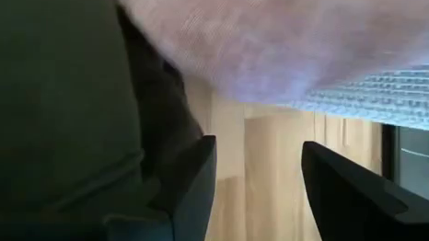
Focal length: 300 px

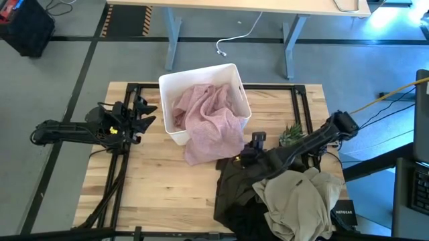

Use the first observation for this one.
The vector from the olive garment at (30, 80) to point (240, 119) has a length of 20.3 centimeters.
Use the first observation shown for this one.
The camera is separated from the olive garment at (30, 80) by 9.9 centimeters.
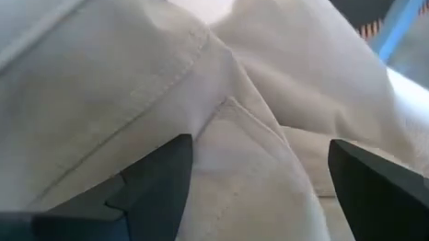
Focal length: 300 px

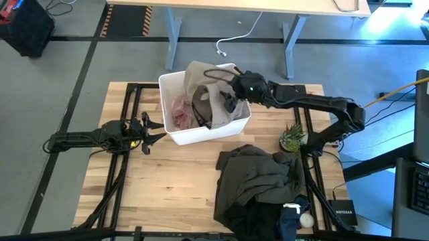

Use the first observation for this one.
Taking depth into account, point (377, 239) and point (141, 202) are 5.0 centimeters apart.
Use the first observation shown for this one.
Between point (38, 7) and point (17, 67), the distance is 2.4 centimeters.
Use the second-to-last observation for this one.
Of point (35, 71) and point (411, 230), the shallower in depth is point (411, 230).
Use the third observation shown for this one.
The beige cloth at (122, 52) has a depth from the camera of 11.7 centimeters.
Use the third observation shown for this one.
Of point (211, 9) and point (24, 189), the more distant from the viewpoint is point (211, 9).
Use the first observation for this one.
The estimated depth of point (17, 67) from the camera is 9.9 centimeters.
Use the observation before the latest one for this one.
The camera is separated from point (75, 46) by 11.1 centimeters.
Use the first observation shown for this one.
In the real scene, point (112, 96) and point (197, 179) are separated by 5.3 centimeters, point to point.
